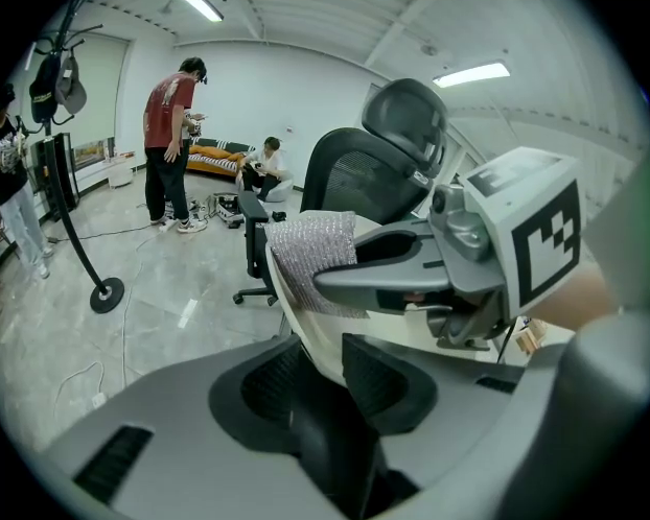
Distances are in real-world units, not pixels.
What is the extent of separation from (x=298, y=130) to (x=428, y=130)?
10.009 ft

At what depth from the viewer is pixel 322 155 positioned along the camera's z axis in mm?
245

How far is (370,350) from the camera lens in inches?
3.00

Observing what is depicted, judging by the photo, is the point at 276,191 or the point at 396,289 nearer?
the point at 396,289

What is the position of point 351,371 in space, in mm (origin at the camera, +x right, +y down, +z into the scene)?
(17, 72, 89)

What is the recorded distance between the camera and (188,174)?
6.861 feet

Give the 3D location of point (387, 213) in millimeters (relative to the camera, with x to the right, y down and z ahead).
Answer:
(228, -170, 541)

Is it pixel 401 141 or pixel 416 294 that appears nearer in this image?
pixel 416 294

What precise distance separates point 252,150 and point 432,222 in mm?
3431

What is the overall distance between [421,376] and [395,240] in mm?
108

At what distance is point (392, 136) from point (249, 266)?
717 mm

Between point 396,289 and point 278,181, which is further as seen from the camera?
point 278,181

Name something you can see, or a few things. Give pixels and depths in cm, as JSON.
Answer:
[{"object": "scrubber", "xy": [308, 258], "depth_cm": 12.7}]

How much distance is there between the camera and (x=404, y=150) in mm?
279

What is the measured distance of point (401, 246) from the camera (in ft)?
0.430

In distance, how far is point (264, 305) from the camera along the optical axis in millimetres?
1022

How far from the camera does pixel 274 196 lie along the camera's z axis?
2.311 meters

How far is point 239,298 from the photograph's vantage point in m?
0.939
